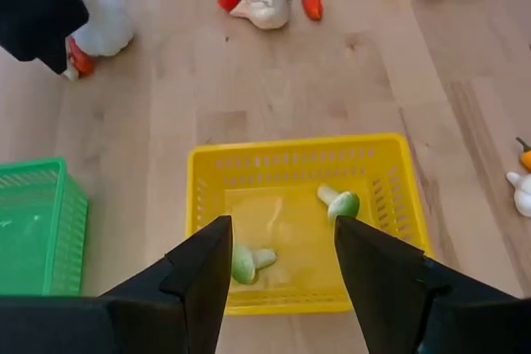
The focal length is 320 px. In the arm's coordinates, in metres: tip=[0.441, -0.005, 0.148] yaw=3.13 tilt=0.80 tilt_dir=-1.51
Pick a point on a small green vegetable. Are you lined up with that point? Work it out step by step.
Small green vegetable: pixel (342, 202)
Spot straight below the gripper: (284, 288)
Gap right in the image ≈ 0.044 m
Gap up in the image ≈ 0.056 m
Image right, in the arm's axes = (cos(yaw), sin(yaw)) = (cos(3.13), sin(3.13)) = (-1.000, 0.012)
Image up, in the arm's axes = (-sin(yaw), cos(yaw)) = (-0.012, -1.000)
Move = gap right × image right + gap up × image up = 0.044 × (-1.000, 0.012) + 0.056 × (-0.012, -1.000) = (-0.045, -0.055) m
Goal = tip + move = (0.441, -0.005) + (-0.045, -0.055) = (0.396, -0.060) m
Distance to move = √((-0.045)² + (-0.055)²) = 0.071 m
Lined up (within 0.02 m)? 0.071 ≥ 0.02, so no
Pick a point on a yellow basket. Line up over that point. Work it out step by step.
Yellow basket: pixel (255, 181)
Spot straight below the gripper: (284, 288)
Gap right in the image ≈ -0.022 m
Gap up in the image ≈ 0.083 m
Image right, in the arm's axes = (cos(yaw), sin(yaw)) = (cos(3.13), sin(3.13)) = (-1.000, 0.012)
Image up, in the arm's axes = (-sin(yaw), cos(yaw)) = (-0.012, -1.000)
Move = gap right × image right + gap up × image up = -0.022 × (-1.000, 0.012) + 0.083 × (-0.012, -1.000) = (0.021, -0.083) m
Goal = tip + move = (0.441, -0.005) + (0.021, -0.083) = (0.462, -0.088) m
Distance to move = √(0.021² + (-0.083)²) = 0.086 m
Lined up before moving (within 0.02 m)? 0.086 ≥ 0.02, so no
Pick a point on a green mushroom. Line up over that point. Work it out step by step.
Green mushroom: pixel (250, 261)
Spot straight below the gripper: (284, 288)
Gap right in the image ≈ -0.023 m
Gap up in the image ≈ 0.015 m
Image right, in the arm's axes = (cos(yaw), sin(yaw)) = (cos(3.13), sin(3.13)) = (-1.000, 0.012)
Image up, in the arm's axes = (-sin(yaw), cos(yaw)) = (-0.012, -1.000)
Move = gap right × image right + gap up × image up = -0.023 × (-1.000, 0.012) + 0.015 × (-0.012, -1.000) = (0.023, -0.015) m
Goal = tip + move = (0.441, -0.005) + (0.023, -0.015) = (0.464, -0.020) m
Distance to move = √(0.023² + (-0.015)²) = 0.027 m
Lined up before moving (within 0.02 m)? 0.027 ≥ 0.02, so no
